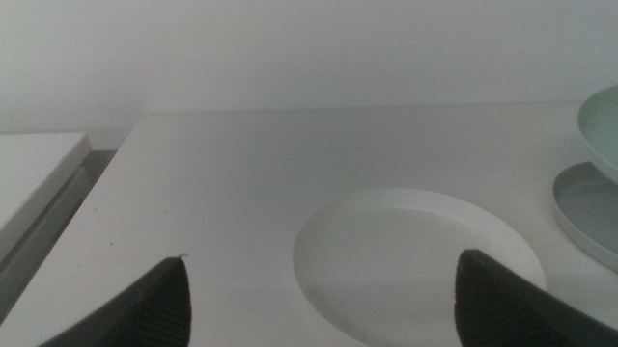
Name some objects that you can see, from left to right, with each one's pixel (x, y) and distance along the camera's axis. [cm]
white plate: [379, 265], 35.9 cm
gray plate: [585, 201], 42.7 cm
light green bowl: [598, 116], 40.9 cm

